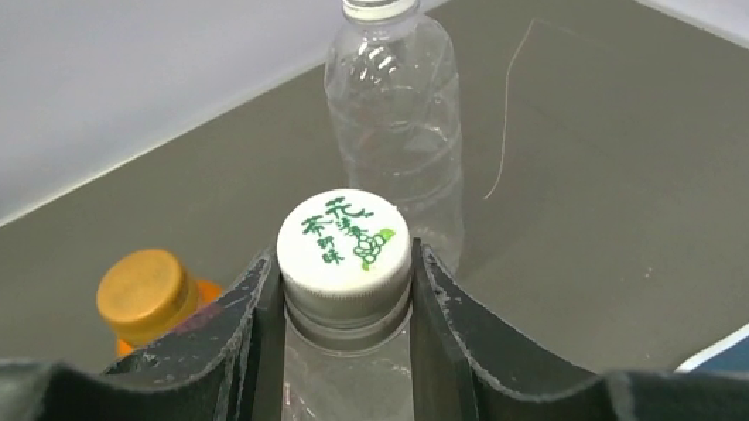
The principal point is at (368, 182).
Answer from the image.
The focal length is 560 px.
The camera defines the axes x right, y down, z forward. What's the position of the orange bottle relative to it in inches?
-3.8, 1.9, 9.4
